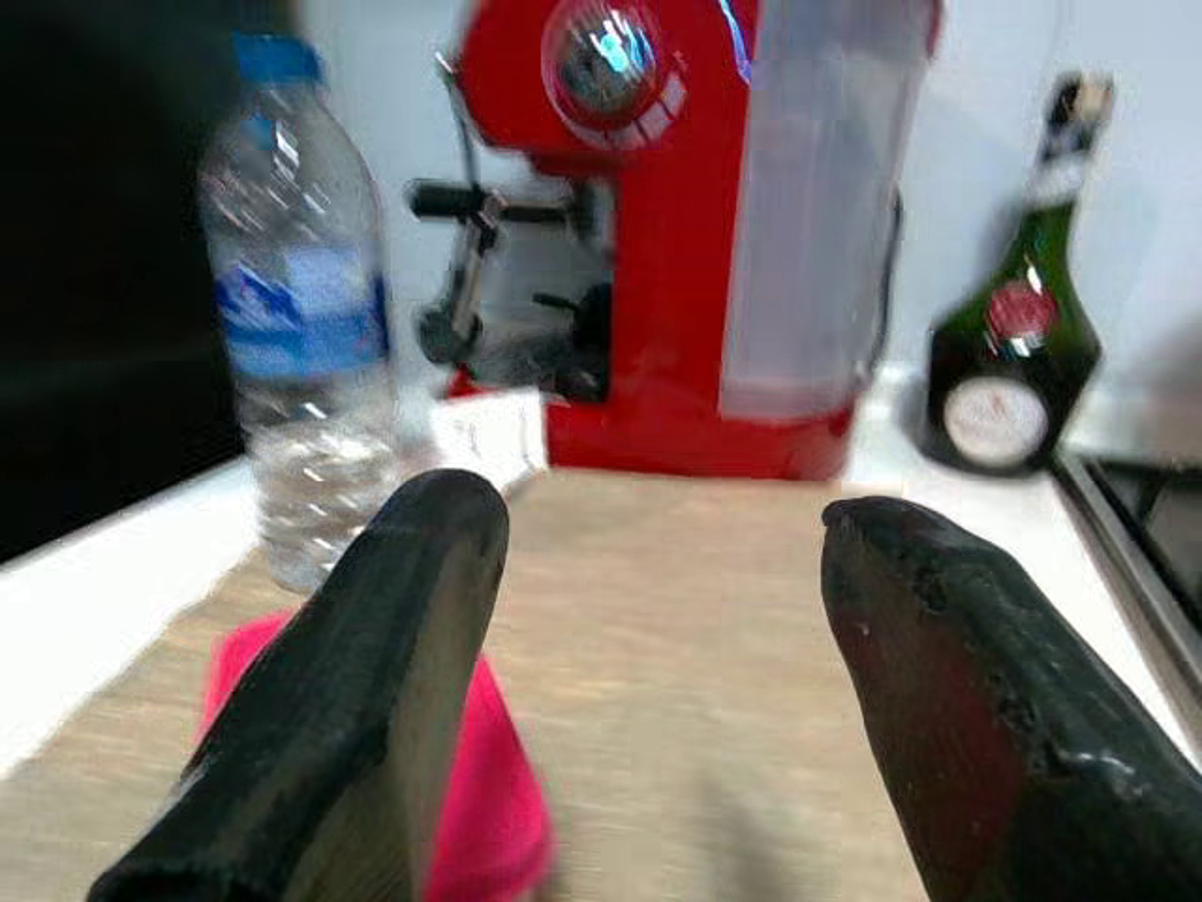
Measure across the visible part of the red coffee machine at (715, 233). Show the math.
Actual size ≈ 25.4 cm
Edges: (463, 224), (893, 240)
Apparent size = √((893 − 463)² + (240 − 224)²) = 430 px
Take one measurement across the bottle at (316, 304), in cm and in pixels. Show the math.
Actual size ≈ 6.0 cm
Edges: (223, 323), (383, 292)
Apparent size = √((383 − 223)² + (323 − 292)²) = 163 px
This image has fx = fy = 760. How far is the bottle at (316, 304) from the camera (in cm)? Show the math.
Depth = focal length × actual size ÷ apparent size = 760 × 6.0 ÷ 163 = 28.0 cm
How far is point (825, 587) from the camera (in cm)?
10.6
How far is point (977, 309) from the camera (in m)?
0.481
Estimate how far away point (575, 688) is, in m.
0.279
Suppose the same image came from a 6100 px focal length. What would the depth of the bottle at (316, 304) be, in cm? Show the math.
Depth = focal length × actual size ÷ apparent size = 6100 × 6.0 ÷ 163 = 224.5 cm
